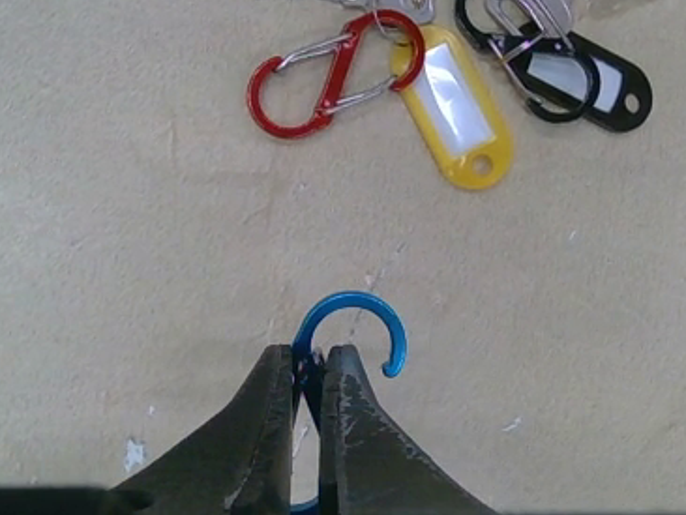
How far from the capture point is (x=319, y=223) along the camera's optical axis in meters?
0.20

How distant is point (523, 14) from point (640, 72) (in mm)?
41

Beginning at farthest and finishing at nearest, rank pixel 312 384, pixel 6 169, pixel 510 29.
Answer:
pixel 510 29, pixel 6 169, pixel 312 384

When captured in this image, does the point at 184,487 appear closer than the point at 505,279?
Yes

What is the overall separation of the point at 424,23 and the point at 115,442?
0.14 metres

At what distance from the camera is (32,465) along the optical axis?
0.619 ft

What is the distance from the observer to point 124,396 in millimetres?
193

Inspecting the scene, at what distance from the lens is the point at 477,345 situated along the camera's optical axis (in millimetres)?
213

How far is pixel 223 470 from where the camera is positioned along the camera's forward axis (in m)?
0.08

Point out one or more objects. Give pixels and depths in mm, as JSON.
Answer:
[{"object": "blue clip", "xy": [349, 328], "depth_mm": 205}, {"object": "loose keys", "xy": [458, 103], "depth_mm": 203}]

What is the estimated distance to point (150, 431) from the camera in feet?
0.64

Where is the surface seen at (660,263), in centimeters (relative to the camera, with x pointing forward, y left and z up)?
(22.4, -9.9, -0.2)

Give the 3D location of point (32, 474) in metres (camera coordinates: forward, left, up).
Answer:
(0.189, 0.080, -0.056)

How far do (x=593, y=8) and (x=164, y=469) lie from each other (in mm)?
190

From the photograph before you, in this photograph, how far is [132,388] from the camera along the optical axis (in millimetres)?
193

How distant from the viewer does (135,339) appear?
7.58 inches

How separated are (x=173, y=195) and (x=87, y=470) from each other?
75 mm

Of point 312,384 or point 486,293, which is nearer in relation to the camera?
point 312,384
